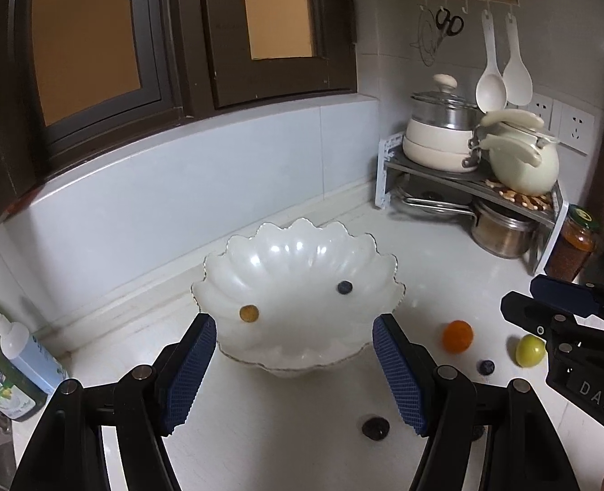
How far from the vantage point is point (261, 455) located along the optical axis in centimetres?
23.0

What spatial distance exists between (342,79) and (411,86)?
193mm

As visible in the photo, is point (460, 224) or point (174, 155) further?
point (460, 224)

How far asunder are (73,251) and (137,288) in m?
0.126

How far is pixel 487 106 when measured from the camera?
0.393 m

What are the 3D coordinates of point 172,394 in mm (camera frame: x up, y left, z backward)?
(-43, 37, -65)

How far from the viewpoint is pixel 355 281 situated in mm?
416

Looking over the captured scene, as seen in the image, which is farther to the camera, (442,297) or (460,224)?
(460,224)

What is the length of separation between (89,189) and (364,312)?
1.353 ft

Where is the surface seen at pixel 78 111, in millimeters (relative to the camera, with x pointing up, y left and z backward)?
(231, 382, -315)

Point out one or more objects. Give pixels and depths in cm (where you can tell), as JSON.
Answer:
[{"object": "orange fruit", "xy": [457, 336], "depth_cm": 30.1}, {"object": "small amber fruit", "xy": [249, 313], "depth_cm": 36.6}, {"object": "blueberry", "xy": [345, 287], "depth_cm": 40.4}, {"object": "yellow-green fruit", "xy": [530, 350]}, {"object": "corner rack", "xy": [468, 183], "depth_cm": 43.9}, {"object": "jar", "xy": [574, 246]}]

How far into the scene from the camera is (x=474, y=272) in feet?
1.421

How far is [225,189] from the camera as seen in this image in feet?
1.391

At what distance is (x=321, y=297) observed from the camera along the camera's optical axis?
1.344 ft

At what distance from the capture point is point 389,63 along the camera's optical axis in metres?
0.510

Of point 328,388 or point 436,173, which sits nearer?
point 328,388

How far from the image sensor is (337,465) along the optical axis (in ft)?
0.713

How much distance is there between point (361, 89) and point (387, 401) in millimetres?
626
